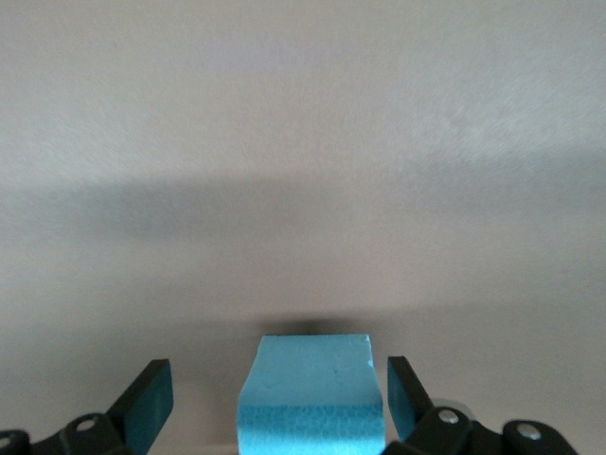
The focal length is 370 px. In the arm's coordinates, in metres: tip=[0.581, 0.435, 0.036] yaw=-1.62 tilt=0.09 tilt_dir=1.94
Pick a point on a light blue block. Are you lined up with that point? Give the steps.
Light blue block: at (311, 392)
Going straight down, the gripper lands at: (281, 362)
Gap right in the image ≈ 0.016 m
Gap up in the image ≈ 0.000 m
Image right, in the arm's axes = (cos(yaw), sin(yaw)) = (cos(-1.62), sin(-1.62)) = (-0.049, -0.999)
Image up, in the arm's axes = (-sin(yaw), cos(yaw)) = (0.999, -0.049)
Move = gap right × image right + gap up × image up = 0.016 × (-0.049, -0.999) + 0.000 × (0.999, -0.049) = (-0.001, -0.016) m
Target = tip + move = (0.581, 0.435) + (-0.001, -0.016) = (0.580, 0.419) m
Distance to move = √((-0.001)² + (-0.016)²) = 0.016 m
Lined up (within 0.02 m)? 0.016 < 0.02, so yes
